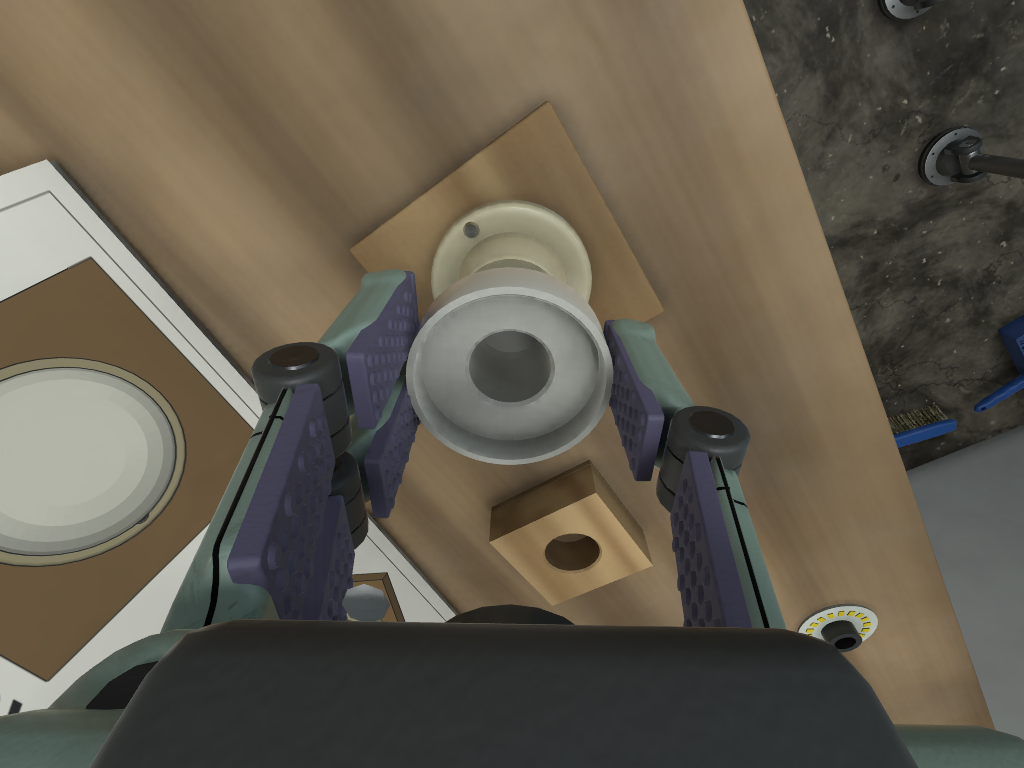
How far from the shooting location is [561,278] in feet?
0.579

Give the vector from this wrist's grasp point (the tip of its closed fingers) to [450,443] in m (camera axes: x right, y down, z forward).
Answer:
(-0.017, 0.019, 0.009)

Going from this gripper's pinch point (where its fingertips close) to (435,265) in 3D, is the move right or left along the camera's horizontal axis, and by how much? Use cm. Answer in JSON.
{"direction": "left", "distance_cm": 2.8}

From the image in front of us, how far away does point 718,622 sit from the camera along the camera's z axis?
6.5 centimetres

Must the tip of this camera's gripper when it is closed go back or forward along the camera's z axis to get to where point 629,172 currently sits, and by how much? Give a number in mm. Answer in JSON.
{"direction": "forward", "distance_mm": 50}

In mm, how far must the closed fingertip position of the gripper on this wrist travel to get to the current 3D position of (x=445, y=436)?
26

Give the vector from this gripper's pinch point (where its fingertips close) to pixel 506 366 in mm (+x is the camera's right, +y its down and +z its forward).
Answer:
(-1, -4, 31)

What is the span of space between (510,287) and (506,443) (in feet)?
0.169

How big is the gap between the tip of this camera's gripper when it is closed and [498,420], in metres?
0.020

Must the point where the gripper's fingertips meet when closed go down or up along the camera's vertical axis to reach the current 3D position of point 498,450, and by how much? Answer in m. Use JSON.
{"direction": "down", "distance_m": 0.022}

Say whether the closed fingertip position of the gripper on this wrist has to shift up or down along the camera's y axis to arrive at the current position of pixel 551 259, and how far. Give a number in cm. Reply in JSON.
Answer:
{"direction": "up", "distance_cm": 4.2}

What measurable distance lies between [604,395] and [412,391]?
0.166ft

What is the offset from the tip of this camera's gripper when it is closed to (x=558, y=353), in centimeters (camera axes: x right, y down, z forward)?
(1.3, -0.6, 0.3)

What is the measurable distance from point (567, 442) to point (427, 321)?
0.052 metres

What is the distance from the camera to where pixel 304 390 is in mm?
84

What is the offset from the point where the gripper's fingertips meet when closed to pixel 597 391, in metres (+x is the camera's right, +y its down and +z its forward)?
(0.024, 0.004, 0.005)

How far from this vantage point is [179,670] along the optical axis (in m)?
0.020

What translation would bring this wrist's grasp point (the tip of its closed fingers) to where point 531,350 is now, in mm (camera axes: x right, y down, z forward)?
(7, -9, 35)

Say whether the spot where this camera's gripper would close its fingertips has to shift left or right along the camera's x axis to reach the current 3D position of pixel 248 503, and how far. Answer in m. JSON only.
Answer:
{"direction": "left", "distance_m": 0.032}

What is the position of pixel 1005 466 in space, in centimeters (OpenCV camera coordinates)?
(114.7, 19.2, 117.3)
